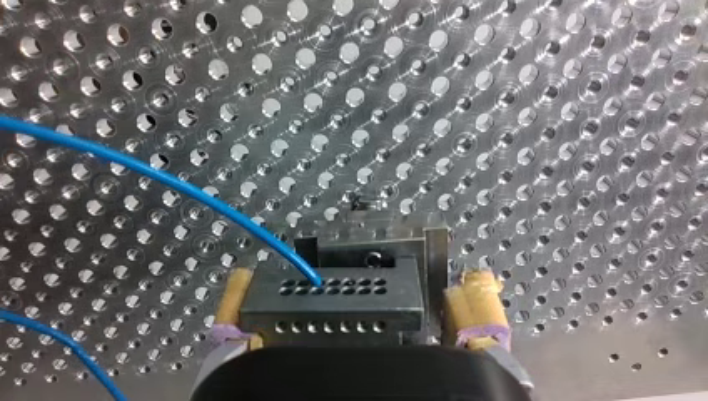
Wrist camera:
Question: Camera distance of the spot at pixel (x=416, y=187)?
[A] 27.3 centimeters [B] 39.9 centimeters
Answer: A

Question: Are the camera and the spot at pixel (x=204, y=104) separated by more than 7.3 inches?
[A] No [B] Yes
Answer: B

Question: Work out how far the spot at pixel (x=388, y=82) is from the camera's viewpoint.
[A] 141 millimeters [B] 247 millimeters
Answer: B

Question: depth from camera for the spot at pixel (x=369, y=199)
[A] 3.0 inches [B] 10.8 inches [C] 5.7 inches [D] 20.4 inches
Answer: B

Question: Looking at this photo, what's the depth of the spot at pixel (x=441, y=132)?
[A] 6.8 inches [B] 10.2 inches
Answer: B

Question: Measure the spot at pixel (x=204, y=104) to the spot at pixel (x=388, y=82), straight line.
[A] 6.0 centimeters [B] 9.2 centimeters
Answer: B

